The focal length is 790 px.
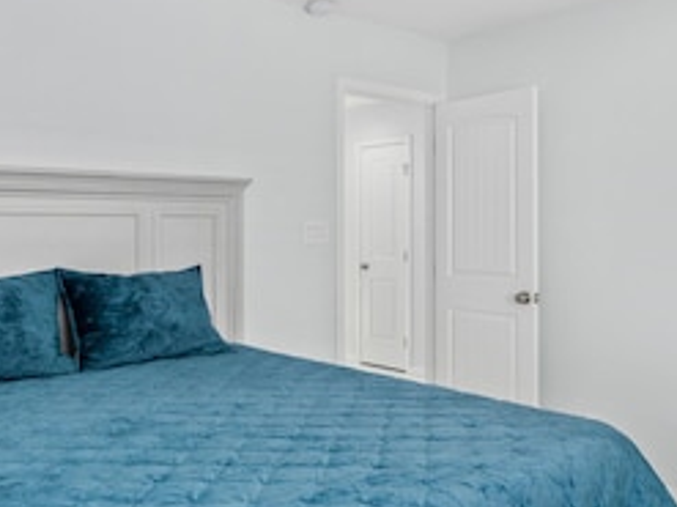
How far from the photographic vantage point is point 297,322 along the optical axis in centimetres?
401

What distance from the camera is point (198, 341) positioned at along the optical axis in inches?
126

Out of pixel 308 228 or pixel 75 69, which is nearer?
pixel 75 69

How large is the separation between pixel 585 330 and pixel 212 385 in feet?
7.03

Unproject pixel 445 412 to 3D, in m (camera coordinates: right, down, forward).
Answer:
(0.30, 0.44, 2.20)

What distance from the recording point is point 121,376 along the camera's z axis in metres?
2.78

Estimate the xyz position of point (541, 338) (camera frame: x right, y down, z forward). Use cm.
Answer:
(109, 45, 416)

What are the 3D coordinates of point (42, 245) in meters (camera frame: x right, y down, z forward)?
(-1.16, -0.04, 3.18)

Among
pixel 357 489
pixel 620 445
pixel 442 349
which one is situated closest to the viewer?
pixel 357 489

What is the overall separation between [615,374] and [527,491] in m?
2.38

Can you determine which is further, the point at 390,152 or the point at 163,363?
the point at 390,152

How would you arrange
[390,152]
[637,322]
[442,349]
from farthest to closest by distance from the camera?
[390,152]
[442,349]
[637,322]

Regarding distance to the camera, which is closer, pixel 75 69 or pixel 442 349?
pixel 75 69

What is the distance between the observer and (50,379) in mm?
2763

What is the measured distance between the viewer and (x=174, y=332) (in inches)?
123

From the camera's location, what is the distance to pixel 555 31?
13.3 ft

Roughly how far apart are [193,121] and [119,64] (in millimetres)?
414

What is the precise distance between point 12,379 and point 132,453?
103 cm

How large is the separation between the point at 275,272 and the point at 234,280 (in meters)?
0.28

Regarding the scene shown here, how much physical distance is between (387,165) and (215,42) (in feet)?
9.71

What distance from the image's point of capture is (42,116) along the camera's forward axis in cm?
319

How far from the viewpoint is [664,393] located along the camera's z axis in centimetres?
366

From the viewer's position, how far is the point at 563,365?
408 centimetres
